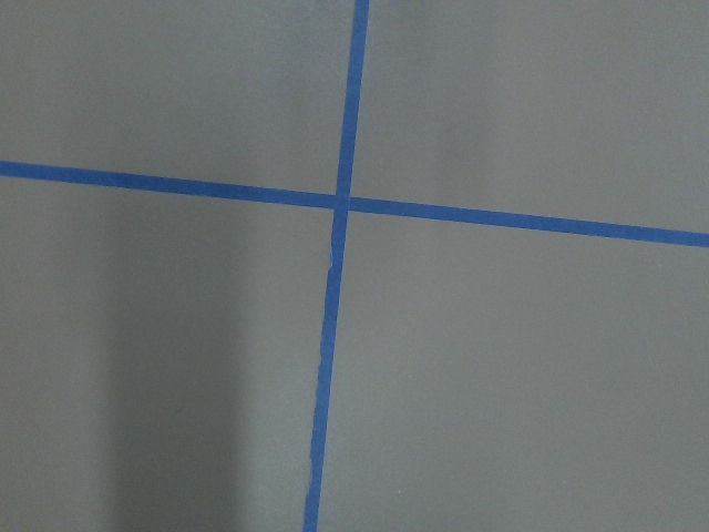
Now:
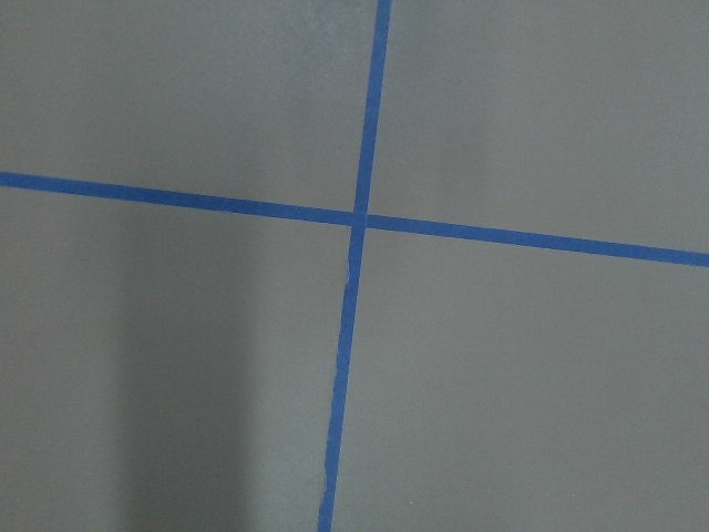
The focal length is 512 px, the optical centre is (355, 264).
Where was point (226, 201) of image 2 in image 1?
[204, 185]
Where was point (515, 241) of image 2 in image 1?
[505, 222]
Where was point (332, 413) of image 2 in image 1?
[317, 402]
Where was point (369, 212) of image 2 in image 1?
[352, 194]
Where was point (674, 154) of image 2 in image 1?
[670, 130]
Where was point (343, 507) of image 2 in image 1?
[330, 497]
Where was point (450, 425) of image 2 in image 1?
[439, 413]
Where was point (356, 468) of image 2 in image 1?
[342, 458]
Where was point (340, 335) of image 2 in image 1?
[324, 322]
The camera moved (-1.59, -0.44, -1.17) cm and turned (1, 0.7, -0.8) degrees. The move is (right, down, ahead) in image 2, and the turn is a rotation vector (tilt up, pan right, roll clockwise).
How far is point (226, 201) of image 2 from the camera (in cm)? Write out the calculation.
Match in image 1: (204, 185)
Lens distortion: small
Without the rotation = (204, 185) rotated by (-1, -0.7, 0.8) degrees = (199, 192)
Shift in x = 199 - 226 = -27 px
Pixels from centre = 199 - 355 = -156 px
Depth = (focal length * move right - pixels from centre * move ahead) / shift = (512 * (-1.59) - (-156) * (-1.17)) / (-27) = (-814.08 - 182.52) / (-27) = -996.6 / (-27) = 36.9 cm
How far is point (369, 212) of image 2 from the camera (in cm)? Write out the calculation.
Match in image 1: (352, 194)
Lens distortion: small
Without the rotation = (352, 194) rotated by (-1, -0.7, 0.8) degrees = (347, 203)
Shift in x = 347 - 369 = -22 px
Pixels from centre = 347 - 355 = -8 px
Depth = (focal length * move right - pixels from centre * move ahead) / shift = (512 * (-1.59) - (-8) * (-1.17)) / (-22) = (-814.08 - 9.36) / (-22) = -823.44 / (-22) = 37.4 cm
